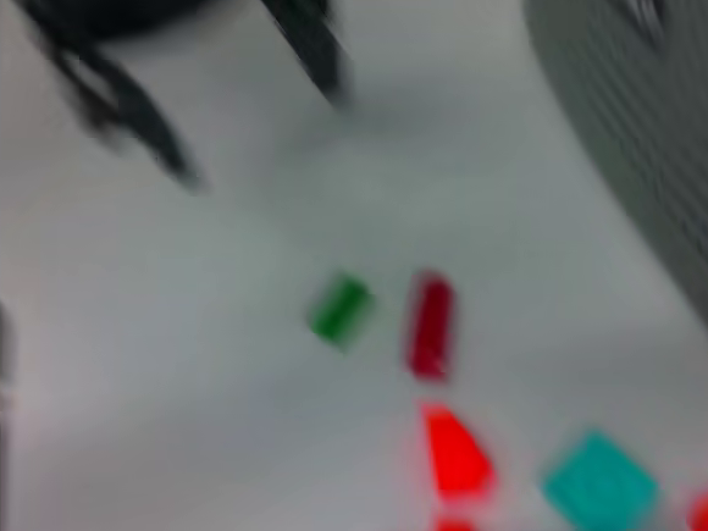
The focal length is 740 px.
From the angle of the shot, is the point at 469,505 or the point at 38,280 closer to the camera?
the point at 469,505

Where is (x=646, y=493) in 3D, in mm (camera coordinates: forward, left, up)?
(291, -115, -90)

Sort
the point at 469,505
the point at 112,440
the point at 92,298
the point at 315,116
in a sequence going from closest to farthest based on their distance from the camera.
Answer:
the point at 469,505, the point at 112,440, the point at 92,298, the point at 315,116

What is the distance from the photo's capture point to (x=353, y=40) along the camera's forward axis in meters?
0.516

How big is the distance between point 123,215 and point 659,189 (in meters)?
0.296

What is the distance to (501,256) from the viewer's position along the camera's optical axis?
378 millimetres

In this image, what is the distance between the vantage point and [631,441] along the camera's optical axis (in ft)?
1.002

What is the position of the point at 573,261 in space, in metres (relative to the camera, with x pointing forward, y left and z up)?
(0.368, -0.109, 0.002)

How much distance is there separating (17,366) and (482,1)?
376mm

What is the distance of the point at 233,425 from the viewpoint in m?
0.341

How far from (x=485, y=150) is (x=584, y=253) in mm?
92

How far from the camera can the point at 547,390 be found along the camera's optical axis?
0.327m

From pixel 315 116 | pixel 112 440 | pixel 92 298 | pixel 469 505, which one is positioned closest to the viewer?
pixel 469 505

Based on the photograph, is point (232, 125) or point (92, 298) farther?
point (232, 125)

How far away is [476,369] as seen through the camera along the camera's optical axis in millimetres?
339

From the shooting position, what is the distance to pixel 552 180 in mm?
404

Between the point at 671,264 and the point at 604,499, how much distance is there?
11.2 centimetres

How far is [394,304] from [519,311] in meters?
0.061

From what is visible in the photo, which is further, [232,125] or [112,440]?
[232,125]

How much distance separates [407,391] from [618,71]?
0.173 meters

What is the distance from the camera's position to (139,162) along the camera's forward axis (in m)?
0.473

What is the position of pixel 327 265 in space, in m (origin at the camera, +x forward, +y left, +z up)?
(0.393, 0.014, 0.000)

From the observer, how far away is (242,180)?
0.447 metres
